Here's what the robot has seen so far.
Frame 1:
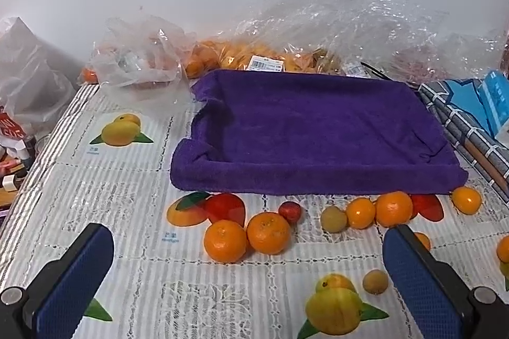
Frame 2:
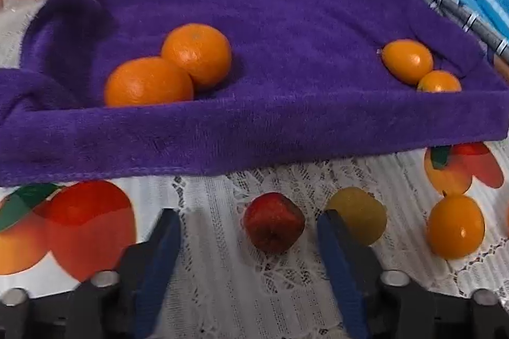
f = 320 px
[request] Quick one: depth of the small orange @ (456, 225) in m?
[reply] 0.124 meters
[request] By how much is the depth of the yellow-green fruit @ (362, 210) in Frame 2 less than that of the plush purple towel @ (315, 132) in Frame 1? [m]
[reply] 0.315 meters
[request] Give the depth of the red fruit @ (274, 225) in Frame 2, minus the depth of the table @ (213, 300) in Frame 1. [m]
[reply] -0.134 meters
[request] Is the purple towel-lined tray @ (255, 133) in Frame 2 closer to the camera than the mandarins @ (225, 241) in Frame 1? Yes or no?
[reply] yes
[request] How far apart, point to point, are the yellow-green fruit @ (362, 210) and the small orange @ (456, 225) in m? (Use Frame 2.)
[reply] 0.052 meters
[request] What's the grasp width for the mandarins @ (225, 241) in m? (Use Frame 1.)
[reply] 0.041 meters
